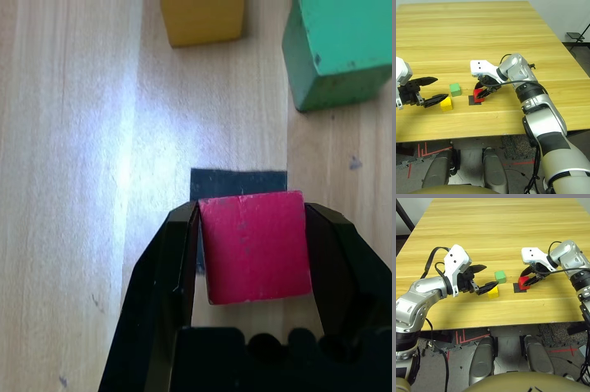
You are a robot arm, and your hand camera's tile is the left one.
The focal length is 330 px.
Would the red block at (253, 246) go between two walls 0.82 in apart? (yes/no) No
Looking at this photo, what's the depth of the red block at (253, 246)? 4.7 in
